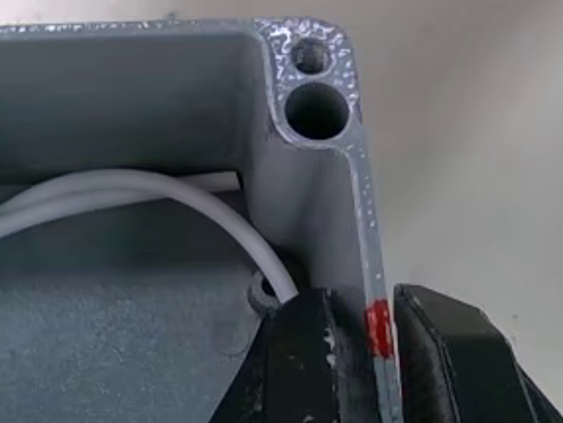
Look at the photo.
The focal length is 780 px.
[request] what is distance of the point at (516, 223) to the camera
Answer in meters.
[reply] 0.128 m
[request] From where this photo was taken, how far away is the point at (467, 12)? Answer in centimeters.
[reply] 14.0 cm
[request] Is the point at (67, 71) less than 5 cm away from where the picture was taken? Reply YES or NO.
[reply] NO
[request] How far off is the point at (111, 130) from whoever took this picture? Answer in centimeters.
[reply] 10.9 cm
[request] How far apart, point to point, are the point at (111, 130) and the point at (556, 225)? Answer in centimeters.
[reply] 7.3 cm
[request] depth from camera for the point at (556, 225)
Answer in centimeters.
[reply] 12.8 cm
